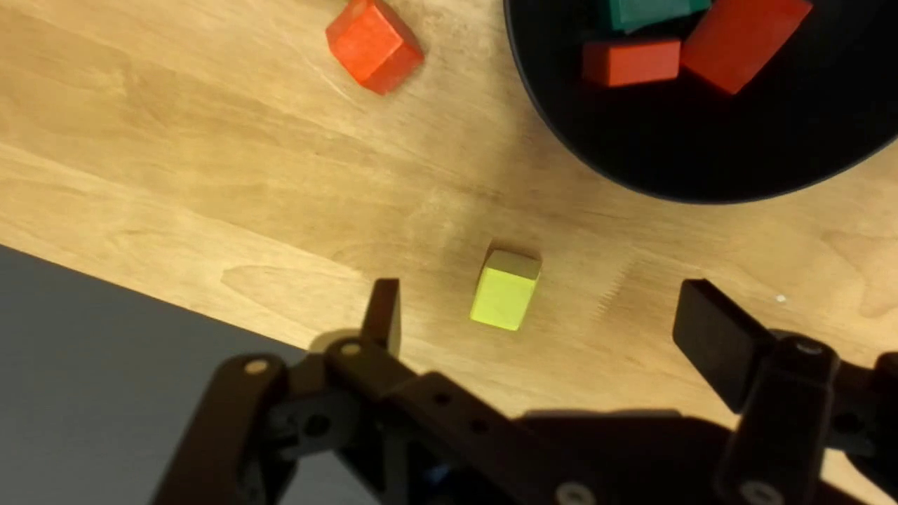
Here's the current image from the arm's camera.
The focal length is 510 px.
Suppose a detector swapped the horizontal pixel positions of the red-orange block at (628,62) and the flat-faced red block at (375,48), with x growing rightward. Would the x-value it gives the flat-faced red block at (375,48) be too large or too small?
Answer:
too large
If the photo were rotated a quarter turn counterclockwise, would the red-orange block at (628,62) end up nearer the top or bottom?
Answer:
top
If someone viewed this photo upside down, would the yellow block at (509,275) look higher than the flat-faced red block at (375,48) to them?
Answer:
yes
